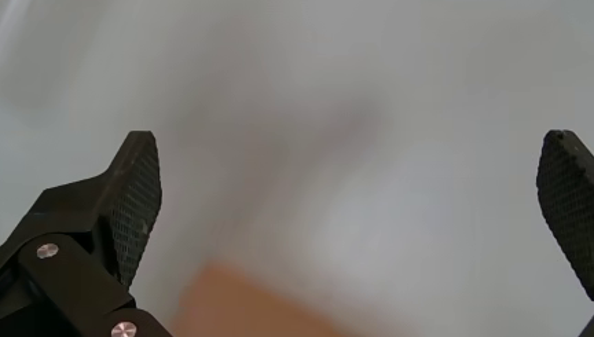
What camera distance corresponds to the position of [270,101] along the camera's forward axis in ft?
1.093

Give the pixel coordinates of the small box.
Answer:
(268, 329)

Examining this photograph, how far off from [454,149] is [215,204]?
139mm

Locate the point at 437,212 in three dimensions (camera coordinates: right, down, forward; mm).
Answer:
(81, 25, 347)

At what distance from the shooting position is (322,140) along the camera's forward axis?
33.7cm

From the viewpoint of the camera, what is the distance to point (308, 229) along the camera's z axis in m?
0.341

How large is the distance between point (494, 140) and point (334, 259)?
0.114 metres

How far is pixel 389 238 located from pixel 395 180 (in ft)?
0.109

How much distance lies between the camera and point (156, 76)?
0.330m

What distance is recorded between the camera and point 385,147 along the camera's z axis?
0.340 m

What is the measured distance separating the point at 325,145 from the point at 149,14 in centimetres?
12.2

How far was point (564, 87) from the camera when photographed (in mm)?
344

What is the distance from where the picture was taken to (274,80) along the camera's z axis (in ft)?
1.091

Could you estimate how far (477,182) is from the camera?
0.346 meters

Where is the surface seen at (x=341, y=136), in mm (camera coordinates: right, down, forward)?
(25, -18, 338)
